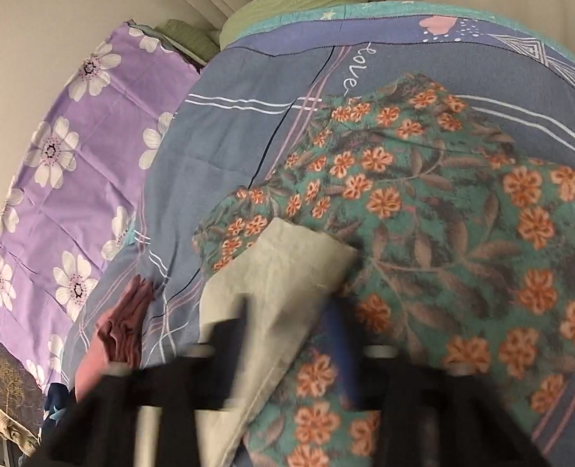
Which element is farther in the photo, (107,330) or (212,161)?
(212,161)

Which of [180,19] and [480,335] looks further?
[180,19]

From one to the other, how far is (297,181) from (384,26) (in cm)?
25.9

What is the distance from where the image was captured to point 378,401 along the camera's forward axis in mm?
63

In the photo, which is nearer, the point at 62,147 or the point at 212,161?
the point at 212,161

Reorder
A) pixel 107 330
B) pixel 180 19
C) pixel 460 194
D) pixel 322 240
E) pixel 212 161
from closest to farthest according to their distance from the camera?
1. pixel 460 194
2. pixel 322 240
3. pixel 107 330
4. pixel 212 161
5. pixel 180 19

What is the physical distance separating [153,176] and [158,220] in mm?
92

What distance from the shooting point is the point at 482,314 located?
0.083 m

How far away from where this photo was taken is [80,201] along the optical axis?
0.687m

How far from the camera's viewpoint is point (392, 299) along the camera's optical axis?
10.8 cm

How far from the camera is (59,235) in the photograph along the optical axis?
2.207 ft

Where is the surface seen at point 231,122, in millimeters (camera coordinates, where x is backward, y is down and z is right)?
(-380, -168, -85)

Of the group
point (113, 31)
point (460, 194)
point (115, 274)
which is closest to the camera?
point (460, 194)

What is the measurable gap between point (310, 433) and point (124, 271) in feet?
1.863

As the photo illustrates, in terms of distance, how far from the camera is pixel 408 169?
0.418 ft

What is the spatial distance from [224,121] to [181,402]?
0.405 m

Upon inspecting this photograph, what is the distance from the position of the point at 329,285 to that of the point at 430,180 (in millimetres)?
71

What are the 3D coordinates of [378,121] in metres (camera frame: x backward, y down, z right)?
(-0.161, -0.074, 0.060)

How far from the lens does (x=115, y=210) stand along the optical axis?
0.715 metres

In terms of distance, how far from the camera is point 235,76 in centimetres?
39.8

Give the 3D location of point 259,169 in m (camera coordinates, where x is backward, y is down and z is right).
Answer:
(-0.302, -0.073, -0.032)

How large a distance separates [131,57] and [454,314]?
104.0 centimetres

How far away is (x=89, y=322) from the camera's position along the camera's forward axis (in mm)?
486
